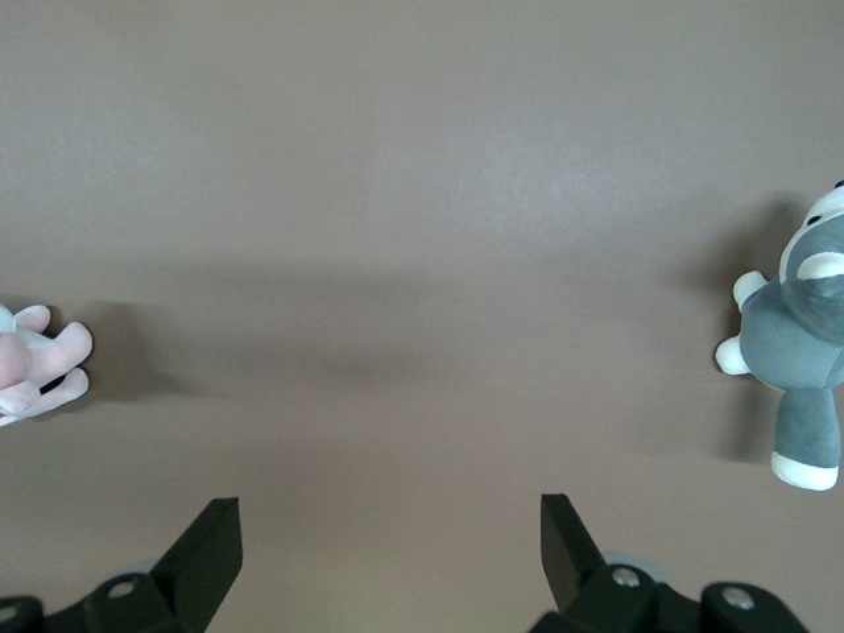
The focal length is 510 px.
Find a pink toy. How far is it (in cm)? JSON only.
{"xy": [33, 359], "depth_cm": 52.2}
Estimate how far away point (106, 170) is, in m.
0.558
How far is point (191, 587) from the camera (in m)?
0.119
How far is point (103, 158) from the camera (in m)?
0.556
